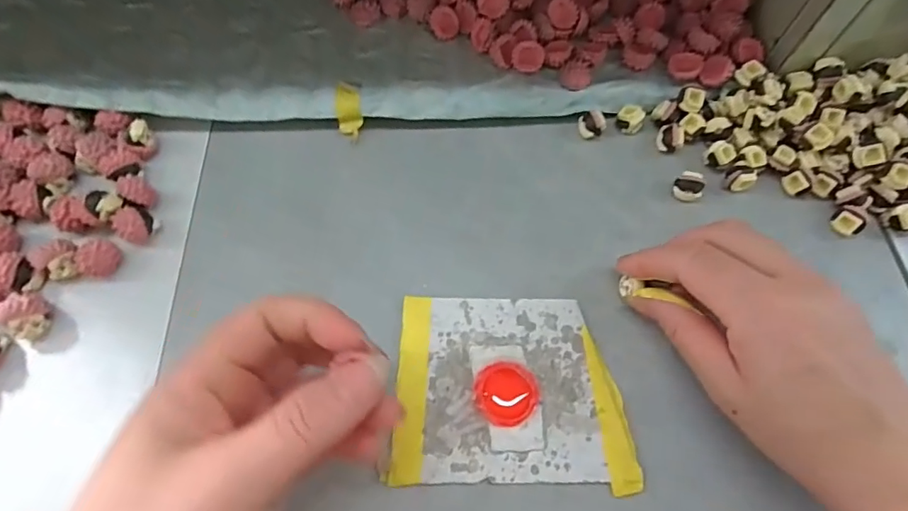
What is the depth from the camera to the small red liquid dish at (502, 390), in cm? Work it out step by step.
Edge pixels: (473, 393), (539, 394)
Physical span across the line of sight ≈ 3.2 cm
Span in the image = √((539 − 473)² + (394 − 393)²) = 66 px
Focal length ≈ 500 px
Distance = focal length × physical span ÷ span in the image = 500 × 3.2 ÷ 66 = 24.2 cm
